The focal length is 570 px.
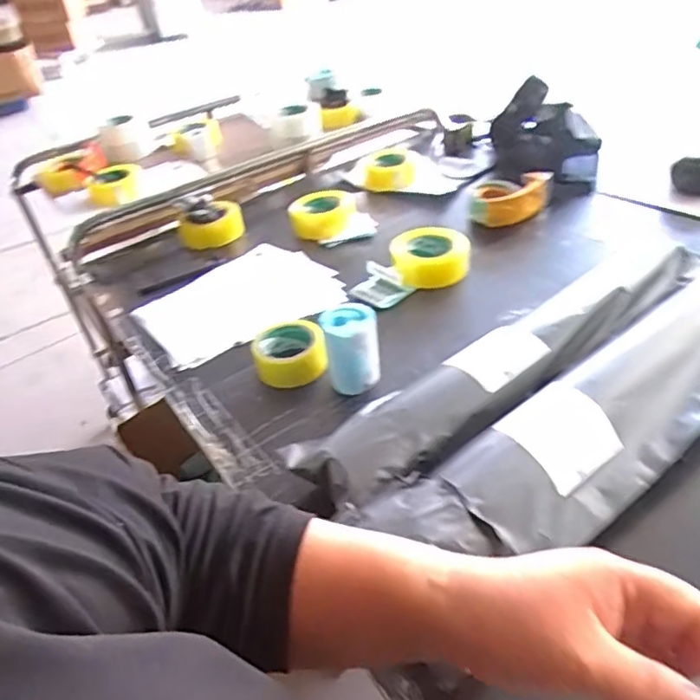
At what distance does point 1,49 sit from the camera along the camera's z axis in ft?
6.741

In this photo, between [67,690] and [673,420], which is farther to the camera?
[673,420]

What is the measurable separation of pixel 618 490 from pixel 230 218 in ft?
3.010

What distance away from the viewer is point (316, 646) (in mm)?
327

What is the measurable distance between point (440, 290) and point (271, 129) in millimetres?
810

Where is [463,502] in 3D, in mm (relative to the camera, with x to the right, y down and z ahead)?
(107, 144, 539)

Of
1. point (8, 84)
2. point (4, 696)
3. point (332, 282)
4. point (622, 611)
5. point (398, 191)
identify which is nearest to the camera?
point (4, 696)

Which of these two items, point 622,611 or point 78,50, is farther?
point 78,50

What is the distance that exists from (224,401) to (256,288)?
29.3cm

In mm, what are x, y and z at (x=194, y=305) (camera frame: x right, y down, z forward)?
(-280, -80, 1034)

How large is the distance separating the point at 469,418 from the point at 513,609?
0.385 m

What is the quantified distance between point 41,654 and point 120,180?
1.229 meters

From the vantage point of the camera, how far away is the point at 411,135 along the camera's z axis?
1.508 meters

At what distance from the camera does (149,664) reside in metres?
0.211

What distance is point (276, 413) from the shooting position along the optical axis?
80.2cm

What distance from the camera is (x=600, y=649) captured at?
258 millimetres

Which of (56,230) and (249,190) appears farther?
(56,230)

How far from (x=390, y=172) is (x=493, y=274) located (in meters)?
0.402

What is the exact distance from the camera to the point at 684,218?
1101 mm

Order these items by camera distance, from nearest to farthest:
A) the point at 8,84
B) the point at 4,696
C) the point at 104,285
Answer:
the point at 4,696 → the point at 104,285 → the point at 8,84

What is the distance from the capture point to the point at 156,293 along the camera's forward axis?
3.362 ft

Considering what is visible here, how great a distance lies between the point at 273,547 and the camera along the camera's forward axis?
350 millimetres

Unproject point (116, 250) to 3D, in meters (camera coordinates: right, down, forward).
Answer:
(-0.472, -0.201, 1.160)
